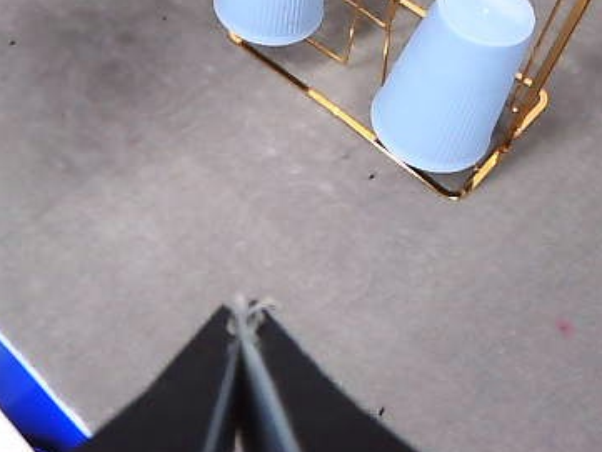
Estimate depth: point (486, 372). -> About 48.2 cm.
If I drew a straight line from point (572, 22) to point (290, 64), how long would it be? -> About 21.6 cm.
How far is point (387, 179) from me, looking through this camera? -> About 53.8 cm.
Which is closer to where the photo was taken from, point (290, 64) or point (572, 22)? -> Point (572, 22).
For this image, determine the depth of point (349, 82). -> About 57.4 cm.
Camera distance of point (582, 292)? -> About 51.1 cm.
